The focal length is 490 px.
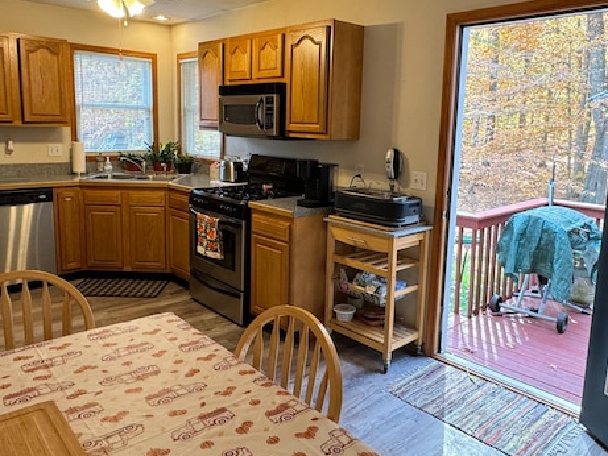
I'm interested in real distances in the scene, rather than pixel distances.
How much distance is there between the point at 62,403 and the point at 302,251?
6.95 ft

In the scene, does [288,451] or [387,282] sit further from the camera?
[387,282]

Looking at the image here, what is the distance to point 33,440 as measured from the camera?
105 cm

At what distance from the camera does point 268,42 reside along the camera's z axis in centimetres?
358

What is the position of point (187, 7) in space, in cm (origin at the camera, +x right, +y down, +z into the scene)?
(-106, -202, 439)

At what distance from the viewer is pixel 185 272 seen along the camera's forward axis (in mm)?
4419

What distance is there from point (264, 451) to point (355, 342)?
94.6 inches

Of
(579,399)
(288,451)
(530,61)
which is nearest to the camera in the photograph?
(288,451)

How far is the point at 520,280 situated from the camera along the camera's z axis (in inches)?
161

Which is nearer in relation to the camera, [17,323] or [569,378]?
[569,378]

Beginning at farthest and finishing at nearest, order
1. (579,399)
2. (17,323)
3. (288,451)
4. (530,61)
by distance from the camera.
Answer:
1. (530,61)
2. (17,323)
3. (579,399)
4. (288,451)

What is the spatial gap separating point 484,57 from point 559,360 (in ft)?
10.9

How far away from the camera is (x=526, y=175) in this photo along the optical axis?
5101 mm

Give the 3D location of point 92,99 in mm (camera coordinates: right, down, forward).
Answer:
(-2136, -1311, 4967)

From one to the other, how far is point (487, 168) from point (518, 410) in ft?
10.6

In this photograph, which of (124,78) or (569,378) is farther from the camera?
(124,78)

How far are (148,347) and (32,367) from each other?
1.03 ft

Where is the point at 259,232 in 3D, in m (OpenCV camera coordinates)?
(-0.31, 0.03, 3.43)

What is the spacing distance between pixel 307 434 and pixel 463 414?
1.75m

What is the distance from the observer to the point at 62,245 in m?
4.42

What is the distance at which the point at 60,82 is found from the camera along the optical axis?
4.40m

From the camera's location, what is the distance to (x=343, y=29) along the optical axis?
3.17 meters

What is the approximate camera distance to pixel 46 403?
118 centimetres
